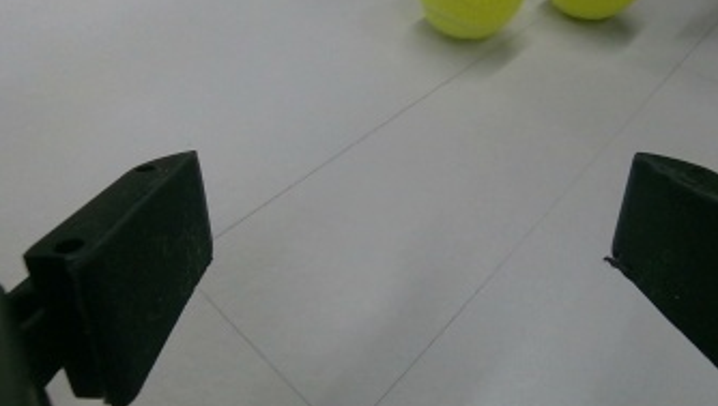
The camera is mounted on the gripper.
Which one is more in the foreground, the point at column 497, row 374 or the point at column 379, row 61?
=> The point at column 497, row 374 is closest.
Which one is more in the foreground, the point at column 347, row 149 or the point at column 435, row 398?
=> The point at column 435, row 398 is closest.
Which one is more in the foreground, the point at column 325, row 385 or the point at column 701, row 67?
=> The point at column 325, row 385 is closest.
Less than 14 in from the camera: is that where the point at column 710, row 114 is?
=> yep
